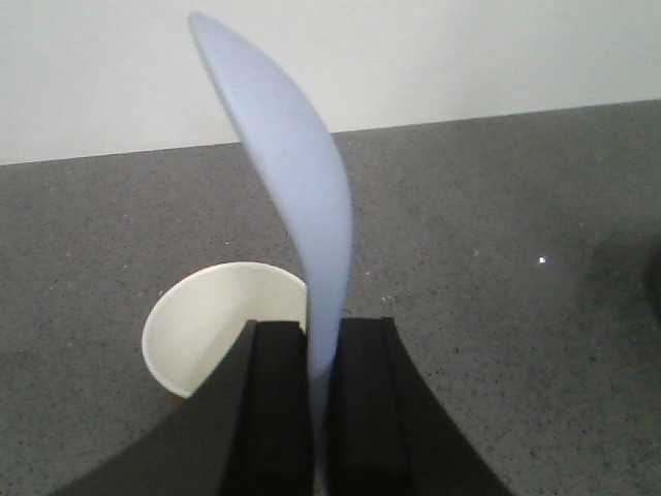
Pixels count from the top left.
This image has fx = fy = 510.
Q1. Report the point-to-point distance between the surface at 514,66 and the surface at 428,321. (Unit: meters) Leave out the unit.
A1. 0.415

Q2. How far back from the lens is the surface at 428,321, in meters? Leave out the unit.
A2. 0.419

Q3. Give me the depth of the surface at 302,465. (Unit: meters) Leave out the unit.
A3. 0.073

